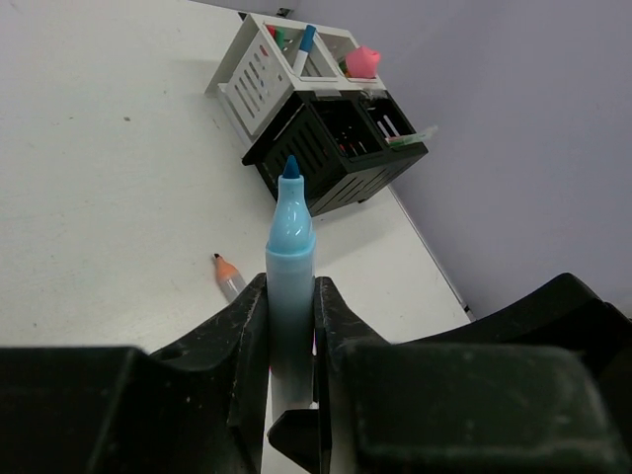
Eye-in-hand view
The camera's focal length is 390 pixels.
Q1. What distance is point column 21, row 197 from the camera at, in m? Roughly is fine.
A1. ~0.33 m

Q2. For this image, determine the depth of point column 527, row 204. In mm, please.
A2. ~594 mm

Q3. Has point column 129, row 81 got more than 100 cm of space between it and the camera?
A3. no

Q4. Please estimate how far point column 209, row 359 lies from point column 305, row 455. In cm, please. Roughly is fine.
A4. ~8 cm

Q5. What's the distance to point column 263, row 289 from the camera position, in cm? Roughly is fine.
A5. ~12 cm

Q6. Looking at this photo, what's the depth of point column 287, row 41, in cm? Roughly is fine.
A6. ~48 cm

